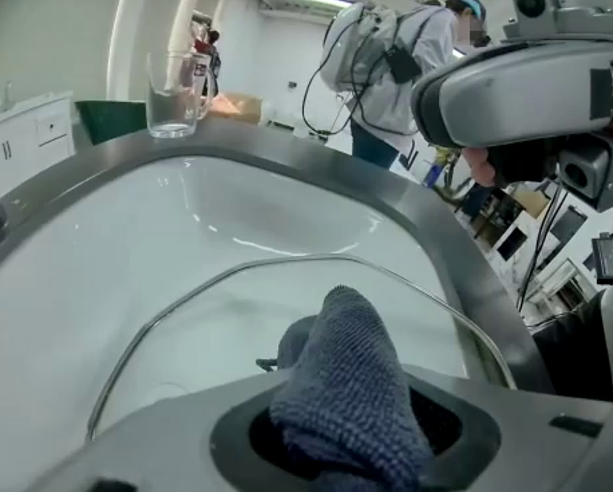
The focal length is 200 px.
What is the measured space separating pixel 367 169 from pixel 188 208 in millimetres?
246

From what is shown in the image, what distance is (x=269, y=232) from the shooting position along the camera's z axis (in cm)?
24.2

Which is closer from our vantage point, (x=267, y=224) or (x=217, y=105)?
(x=267, y=224)

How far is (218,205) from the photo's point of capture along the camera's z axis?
23.6cm

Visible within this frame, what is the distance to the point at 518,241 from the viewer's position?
1.626 meters

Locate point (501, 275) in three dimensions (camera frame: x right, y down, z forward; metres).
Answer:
(2.379, 0.318, 1.765)

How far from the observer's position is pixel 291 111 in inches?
168.28

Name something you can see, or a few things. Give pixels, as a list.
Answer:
- blue-grey cloth [345, 378]

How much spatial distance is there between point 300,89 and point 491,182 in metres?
5.152

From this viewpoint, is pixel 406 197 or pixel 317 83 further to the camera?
pixel 317 83

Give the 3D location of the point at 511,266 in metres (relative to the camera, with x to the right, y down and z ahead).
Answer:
(2.466, 0.188, 1.672)

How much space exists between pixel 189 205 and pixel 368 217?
0.204 metres

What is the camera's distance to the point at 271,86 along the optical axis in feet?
13.110

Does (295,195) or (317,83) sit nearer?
(295,195)

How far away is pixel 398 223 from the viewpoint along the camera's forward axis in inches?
8.15

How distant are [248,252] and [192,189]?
0.097m

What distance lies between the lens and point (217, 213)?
0.778ft

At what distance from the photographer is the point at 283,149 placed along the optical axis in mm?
269
